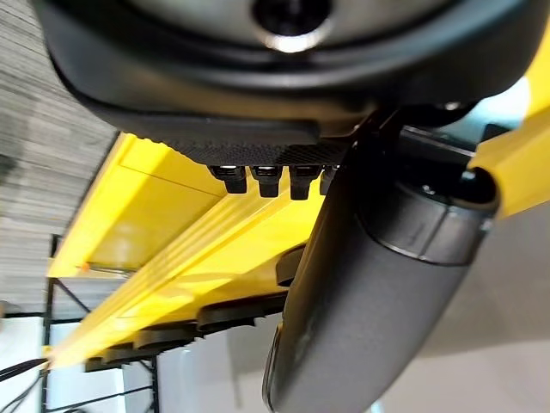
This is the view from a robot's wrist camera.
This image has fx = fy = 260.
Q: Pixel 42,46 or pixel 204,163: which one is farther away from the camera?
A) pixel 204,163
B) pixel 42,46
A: B
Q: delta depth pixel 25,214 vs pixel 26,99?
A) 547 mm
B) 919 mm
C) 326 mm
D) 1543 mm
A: C
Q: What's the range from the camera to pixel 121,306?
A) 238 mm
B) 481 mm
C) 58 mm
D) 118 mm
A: B
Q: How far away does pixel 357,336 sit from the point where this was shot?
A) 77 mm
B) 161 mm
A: A
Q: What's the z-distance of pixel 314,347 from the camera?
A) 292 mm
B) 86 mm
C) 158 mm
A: B
